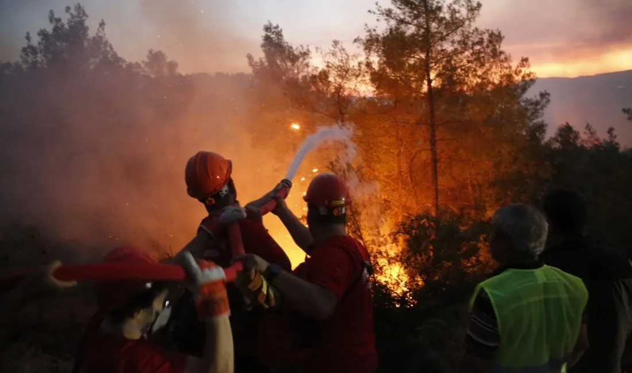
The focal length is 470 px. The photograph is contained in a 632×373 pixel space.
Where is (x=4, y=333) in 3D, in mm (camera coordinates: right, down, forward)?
(-2894, 1363, 4379)

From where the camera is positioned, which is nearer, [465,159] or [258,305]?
[258,305]

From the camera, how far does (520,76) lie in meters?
11.0

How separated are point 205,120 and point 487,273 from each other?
26.3ft

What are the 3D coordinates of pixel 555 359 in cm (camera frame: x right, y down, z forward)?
(103, 75, 204)

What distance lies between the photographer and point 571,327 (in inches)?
79.7

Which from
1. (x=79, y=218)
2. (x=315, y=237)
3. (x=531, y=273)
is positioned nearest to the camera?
(x=531, y=273)

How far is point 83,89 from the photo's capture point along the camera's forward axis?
1015 centimetres

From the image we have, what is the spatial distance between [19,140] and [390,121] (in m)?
7.71

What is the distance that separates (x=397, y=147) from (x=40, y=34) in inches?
314

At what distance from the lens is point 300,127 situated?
11531 millimetres

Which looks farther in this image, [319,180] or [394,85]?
[394,85]

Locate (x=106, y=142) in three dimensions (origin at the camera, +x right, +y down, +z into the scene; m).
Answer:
(-4.48, -0.95, 10.09)

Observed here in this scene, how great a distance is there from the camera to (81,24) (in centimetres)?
1016

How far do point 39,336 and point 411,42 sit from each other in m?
8.91

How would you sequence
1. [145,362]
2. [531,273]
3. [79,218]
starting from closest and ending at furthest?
[145,362], [531,273], [79,218]

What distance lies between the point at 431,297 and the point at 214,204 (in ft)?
13.4

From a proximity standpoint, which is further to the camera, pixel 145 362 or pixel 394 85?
pixel 394 85

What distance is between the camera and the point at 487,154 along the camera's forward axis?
10695 mm

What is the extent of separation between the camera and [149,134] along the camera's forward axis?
425 inches

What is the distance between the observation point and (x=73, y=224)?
354 inches

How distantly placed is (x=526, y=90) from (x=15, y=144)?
10.9 meters

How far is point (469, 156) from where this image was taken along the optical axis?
10.9 metres
